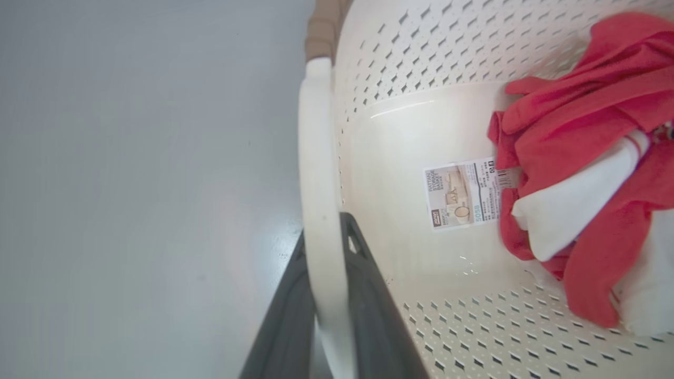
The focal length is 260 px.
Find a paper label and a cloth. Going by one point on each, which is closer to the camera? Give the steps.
Paper label: at (466, 183), depth ≈ 22.5 cm
Cloth: at (579, 111), depth ≈ 15.6 cm
Comparison: 15.6 < 22.5
Closer: cloth
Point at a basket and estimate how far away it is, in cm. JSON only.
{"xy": [396, 109], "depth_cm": 21.7}
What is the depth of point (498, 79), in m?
0.209
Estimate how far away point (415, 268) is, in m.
0.223
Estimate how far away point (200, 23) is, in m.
0.205
